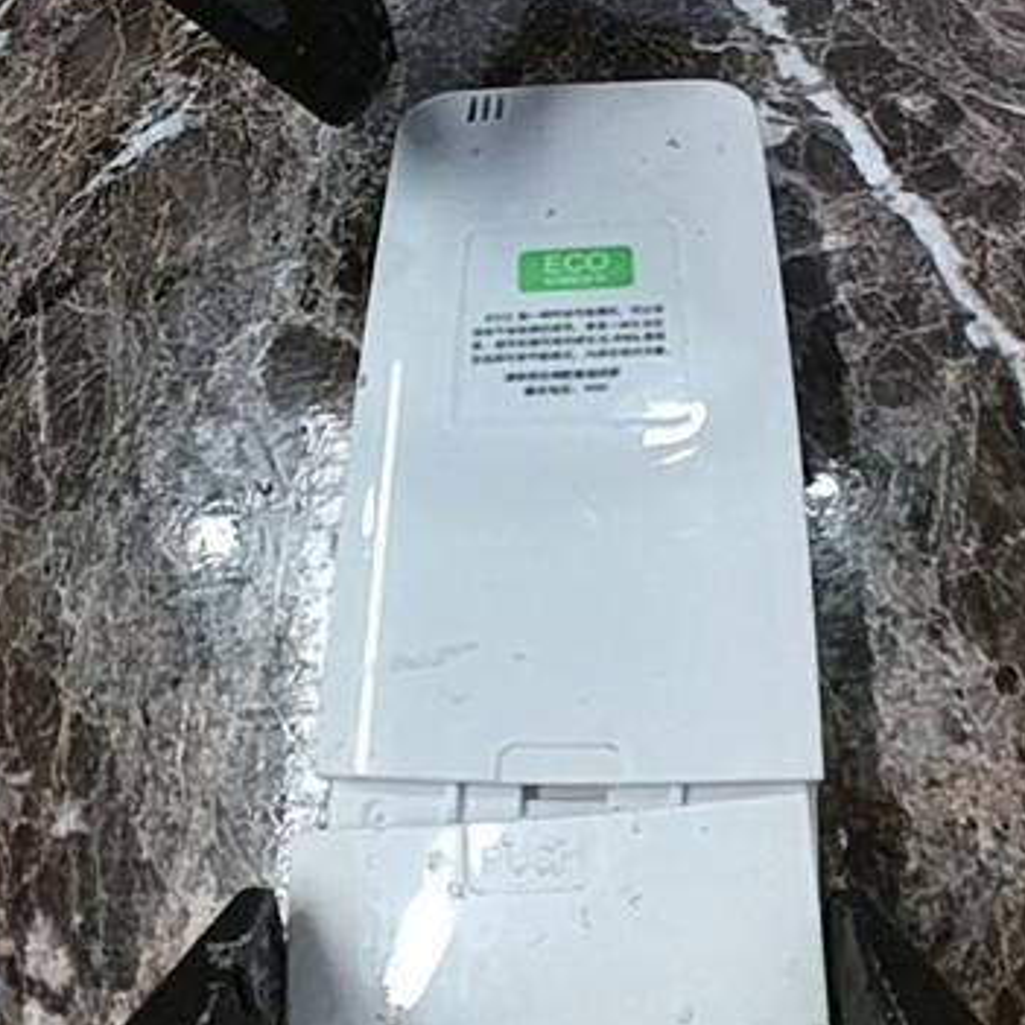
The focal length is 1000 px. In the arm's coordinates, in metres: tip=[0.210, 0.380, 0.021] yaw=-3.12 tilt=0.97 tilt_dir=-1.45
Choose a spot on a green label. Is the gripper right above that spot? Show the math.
Green label: pixel (579, 270)
Spot straight below the gripper: (548, 940)
Offset right in the image: about 0.006 m
Offset up in the image: about 0.081 m
Image right, in the arm's axes = (cos(yaw), sin(yaw)) = (cos(-3.12), sin(-3.12)) = (-1.000, -0.022)
Image up, in the arm's axes = (-sin(yaw), cos(yaw)) = (0.022, -1.000)
Move = offset right * image right + offset up * image up = 0.006 * (-1.000, -0.022) + 0.081 * (0.022, -1.000) = (-0.004, -0.081) m
New position = tip + move = (0.210, 0.380) + (-0.004, -0.081) = (0.206, 0.299) m
Distance to move = sqrt((-0.004)^2 + (-0.081)^2) = 0.081 m
Lined up (within 0.02 m)? 0.081 >= 0.02, so no
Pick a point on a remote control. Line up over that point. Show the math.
Remote control: pixel (573, 489)
Spot straight below the gripper: (548, 940)
Offset right in the image: about 0.004 m
Offset up in the image: about 0.050 m
Image right, in the arm's axes = (cos(yaw), sin(yaw)) = (cos(-3.12), sin(-3.12)) = (-1.000, -0.022)
Image up, in the arm's axes = (-sin(yaw), cos(yaw)) = (0.022, -1.000)
Move = offset right * image right + offset up * image up = 0.004 * (-1.000, -0.022) + 0.050 * (0.022, -1.000) = (-0.003, -0.050) m
New position = tip + move = (0.210, 0.380) + (-0.003, -0.050) = (0.207, 0.330) m
Distance to move = sqrt((-0.003)^2 + (-0.050)^2) = 0.050 m
Lined up before moving (within 0.02 m)? 0.050 >= 0.02, so no
